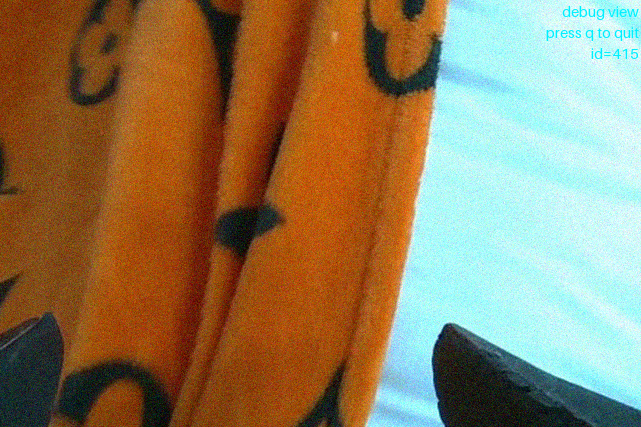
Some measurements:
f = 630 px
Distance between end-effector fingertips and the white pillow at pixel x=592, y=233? 13.1 centimeters
